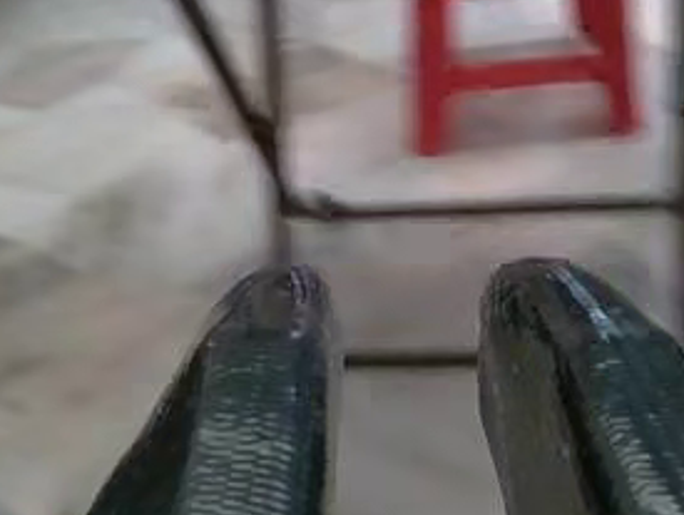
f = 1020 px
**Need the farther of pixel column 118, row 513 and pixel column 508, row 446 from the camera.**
pixel column 508, row 446

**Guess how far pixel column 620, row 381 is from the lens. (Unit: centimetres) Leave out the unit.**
7.1

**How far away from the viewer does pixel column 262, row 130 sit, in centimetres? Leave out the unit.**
93.2

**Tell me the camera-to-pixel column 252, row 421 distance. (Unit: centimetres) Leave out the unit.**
6.8

